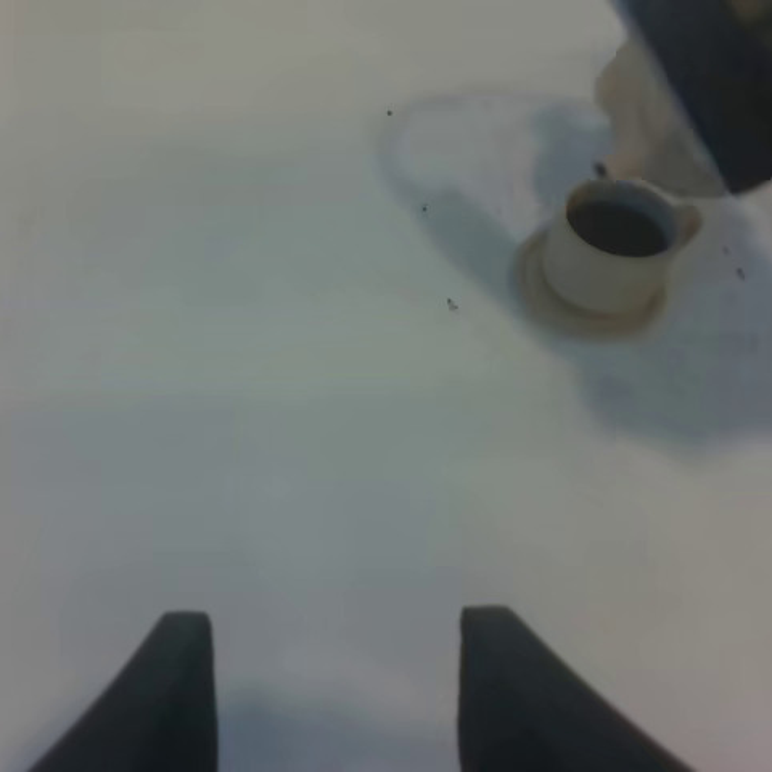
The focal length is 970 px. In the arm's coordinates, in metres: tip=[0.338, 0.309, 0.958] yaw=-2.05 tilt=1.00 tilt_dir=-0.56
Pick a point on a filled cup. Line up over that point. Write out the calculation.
Filled cup: pixel (613, 242)
Spot straight below the gripper: below the picture
Gap right in the picture ≈ 0.144 m
Gap up in the picture ≈ 0.236 m
Picture right, in the arm's axes = (cos(yaw), sin(yaw)) = (cos(-2.05), sin(-2.05)) = (-0.461, -0.887)
Picture up, in the arm's axes = (-sin(yaw), cos(yaw)) = (0.887, -0.461)
Move = gap right · picture right + gap up · picture up = 0.144 · (-0.461, -0.887) + 0.236 · (0.887, -0.461) = (0.143, -0.237) m
Goal = tip + move = (0.338, 0.309) + (0.143, -0.237) = (0.481, 0.072) m
Length of the move = √(0.143² + (-0.237)²) = 0.277 m
Lined up to begin with (within 0.02 m)? 0.277 ≥ 0.02, so no
